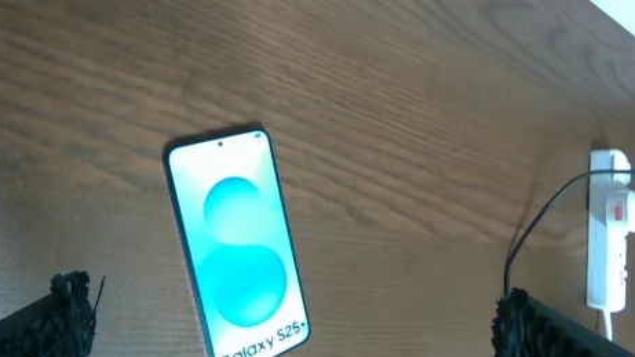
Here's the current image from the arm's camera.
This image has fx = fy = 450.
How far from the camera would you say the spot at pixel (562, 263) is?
It's about 562 mm away.
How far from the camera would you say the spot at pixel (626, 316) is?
It's about 657 mm away.
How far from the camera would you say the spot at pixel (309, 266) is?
It's about 340 mm away.
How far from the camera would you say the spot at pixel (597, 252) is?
It's about 586 mm away.
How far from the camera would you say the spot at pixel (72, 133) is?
It's about 245 mm away.
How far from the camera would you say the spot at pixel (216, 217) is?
It's about 287 mm away.
